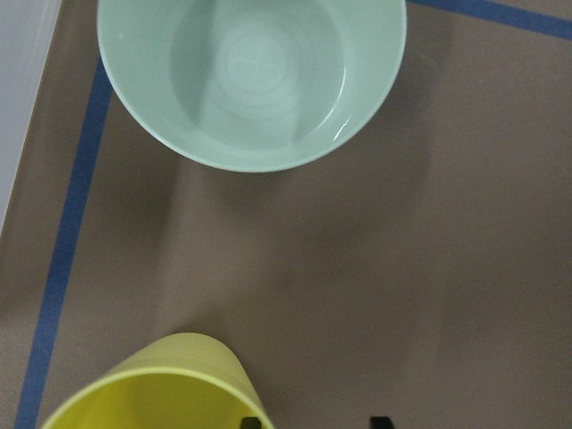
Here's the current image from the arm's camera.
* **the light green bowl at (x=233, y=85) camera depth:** 20.2 centimeters.
